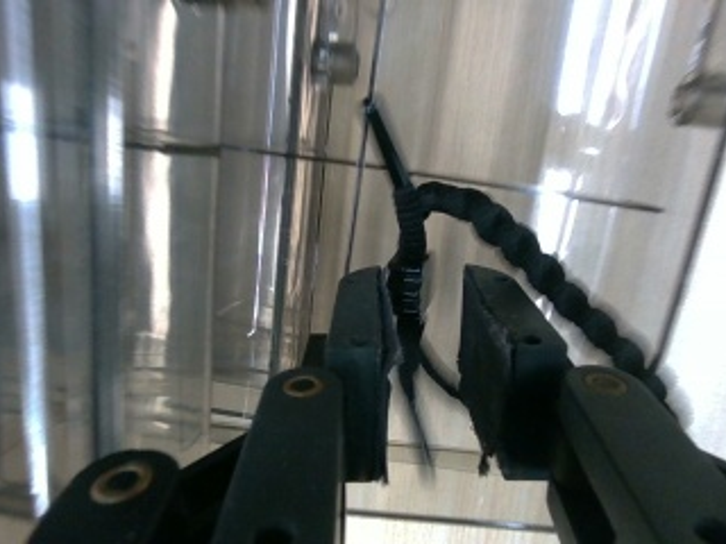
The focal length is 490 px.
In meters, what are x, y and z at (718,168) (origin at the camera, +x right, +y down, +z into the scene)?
(0.104, -0.030, 0.138)

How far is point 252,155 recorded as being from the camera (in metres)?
0.152

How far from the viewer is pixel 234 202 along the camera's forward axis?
156 millimetres

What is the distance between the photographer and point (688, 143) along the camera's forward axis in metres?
0.138

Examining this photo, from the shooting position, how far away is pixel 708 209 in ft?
0.463

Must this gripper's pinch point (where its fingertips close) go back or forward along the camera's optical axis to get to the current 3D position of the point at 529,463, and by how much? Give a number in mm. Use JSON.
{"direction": "back", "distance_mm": 37}

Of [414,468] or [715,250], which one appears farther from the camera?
[414,468]

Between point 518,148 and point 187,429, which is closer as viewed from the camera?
point 518,148

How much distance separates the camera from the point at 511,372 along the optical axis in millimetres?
75

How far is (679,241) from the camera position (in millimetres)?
144

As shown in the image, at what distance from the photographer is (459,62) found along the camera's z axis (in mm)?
140

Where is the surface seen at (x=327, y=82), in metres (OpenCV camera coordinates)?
(-0.010, -0.056, 0.145)

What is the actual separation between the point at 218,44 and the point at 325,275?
7.6 centimetres

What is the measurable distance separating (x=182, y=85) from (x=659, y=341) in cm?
16.7

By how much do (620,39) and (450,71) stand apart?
48 millimetres

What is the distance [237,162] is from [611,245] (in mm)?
118

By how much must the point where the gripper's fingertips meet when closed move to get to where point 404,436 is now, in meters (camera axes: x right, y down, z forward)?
(0.000, 0.050, 0.057)

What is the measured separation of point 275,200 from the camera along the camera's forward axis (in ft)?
0.508

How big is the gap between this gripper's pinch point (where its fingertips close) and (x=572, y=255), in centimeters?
6.3

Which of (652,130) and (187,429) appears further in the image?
(187,429)

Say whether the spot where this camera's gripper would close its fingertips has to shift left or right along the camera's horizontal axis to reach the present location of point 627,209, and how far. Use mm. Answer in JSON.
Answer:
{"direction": "right", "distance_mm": 65}

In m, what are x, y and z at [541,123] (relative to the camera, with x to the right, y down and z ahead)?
(0.052, -0.043, 0.141)

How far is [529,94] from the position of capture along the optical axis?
140 mm

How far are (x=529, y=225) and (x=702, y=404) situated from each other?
8.3 centimetres

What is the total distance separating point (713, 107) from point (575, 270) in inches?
2.34
